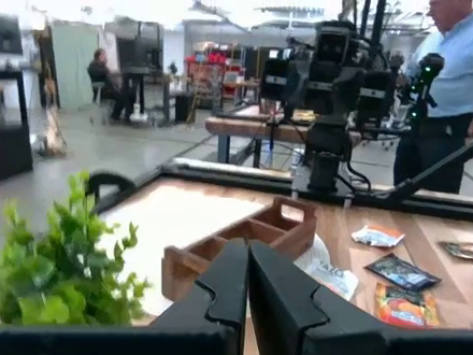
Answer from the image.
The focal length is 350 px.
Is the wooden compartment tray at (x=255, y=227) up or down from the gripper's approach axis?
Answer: Down
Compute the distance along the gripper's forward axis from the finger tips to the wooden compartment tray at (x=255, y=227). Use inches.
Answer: About 14.0 inches
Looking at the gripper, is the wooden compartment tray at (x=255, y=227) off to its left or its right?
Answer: Right
